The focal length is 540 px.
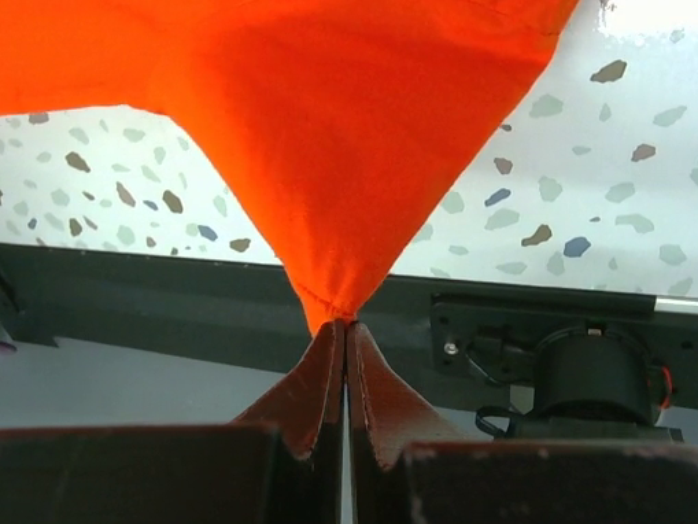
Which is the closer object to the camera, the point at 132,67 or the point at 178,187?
the point at 132,67

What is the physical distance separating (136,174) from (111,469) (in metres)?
0.379

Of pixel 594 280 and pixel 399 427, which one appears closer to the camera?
pixel 399 427

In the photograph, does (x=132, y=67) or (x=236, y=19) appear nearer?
(x=236, y=19)

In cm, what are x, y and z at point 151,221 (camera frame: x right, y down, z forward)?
(-14.8, -3.0, 40.4)

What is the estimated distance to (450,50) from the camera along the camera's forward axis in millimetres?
237

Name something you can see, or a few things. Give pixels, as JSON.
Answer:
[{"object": "cloth", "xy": [328, 109]}]

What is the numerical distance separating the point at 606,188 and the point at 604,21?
0.084 metres

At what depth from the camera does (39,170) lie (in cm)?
40.7

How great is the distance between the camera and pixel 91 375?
1.864ft

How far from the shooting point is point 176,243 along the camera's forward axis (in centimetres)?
40.9

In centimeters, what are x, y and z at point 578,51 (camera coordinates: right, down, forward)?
(10.5, -9.6, 24.5)

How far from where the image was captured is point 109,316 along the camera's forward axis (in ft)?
1.605

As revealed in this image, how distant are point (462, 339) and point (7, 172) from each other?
1.214 feet

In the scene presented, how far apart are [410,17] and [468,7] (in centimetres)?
2.5

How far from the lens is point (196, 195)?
1.224ft

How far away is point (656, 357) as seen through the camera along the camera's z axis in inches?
12.80

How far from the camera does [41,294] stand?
0.504 m
